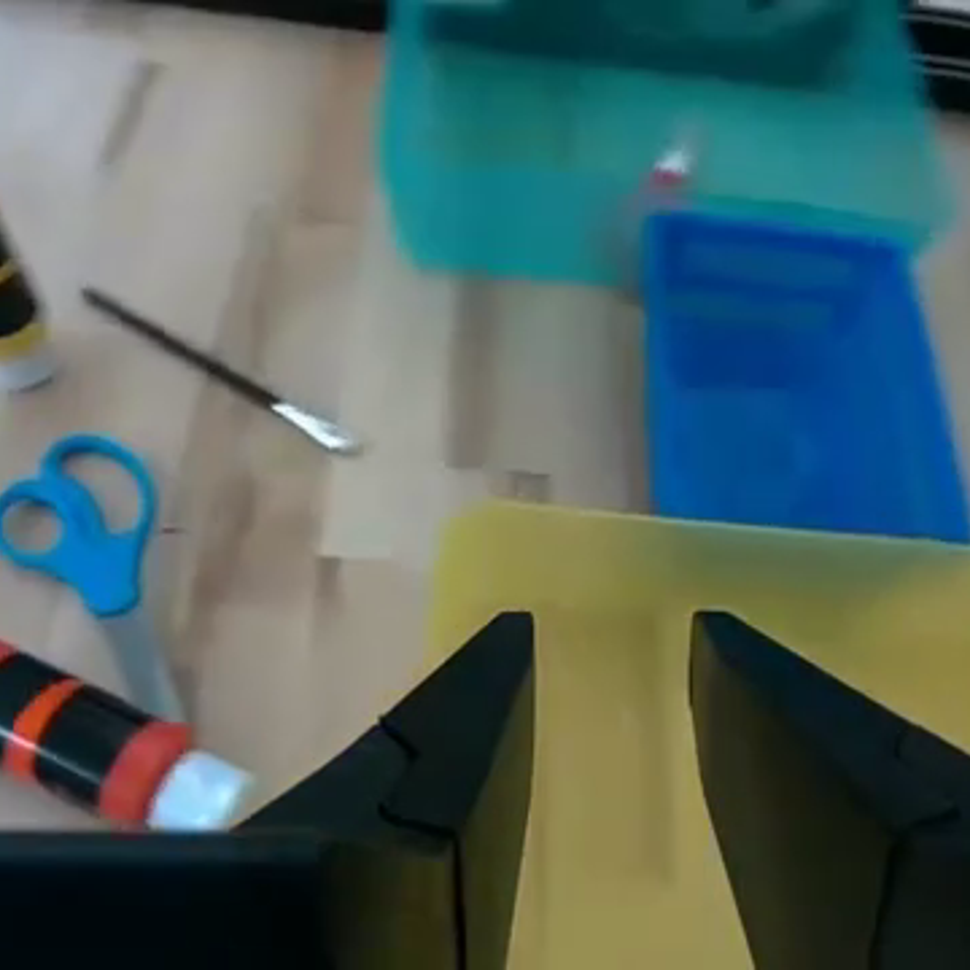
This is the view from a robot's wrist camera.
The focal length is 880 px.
Input: Distance the end effector must still advance to draw level with the blue scissors? (in inches) Digits only.
Output: 7.3
Input: What left-right shift would put the TCP in line with the blue scissors? (in inches) Digits only. Positive means right.
Output: -6.7
